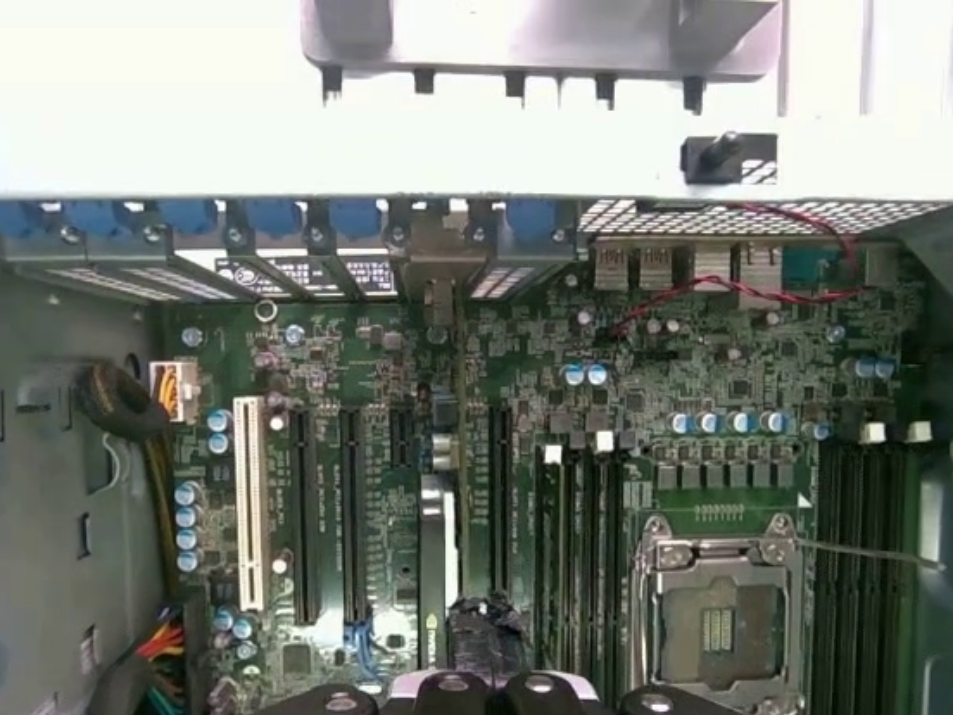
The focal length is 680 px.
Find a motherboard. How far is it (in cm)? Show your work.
Location: (596, 470)
Edges: (176, 473), (823, 489)
Size in pixels = sqrt((823 - 176)**2 + (489 - 473)**2) = 647 px
Real size ~ 27.6 cm
Distance from the camera = focal length * real size / size in pixels = 680 * 27.6 / 647 = 29.0 cm
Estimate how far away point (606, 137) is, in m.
0.13
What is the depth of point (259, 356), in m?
0.27
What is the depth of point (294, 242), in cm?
17.1
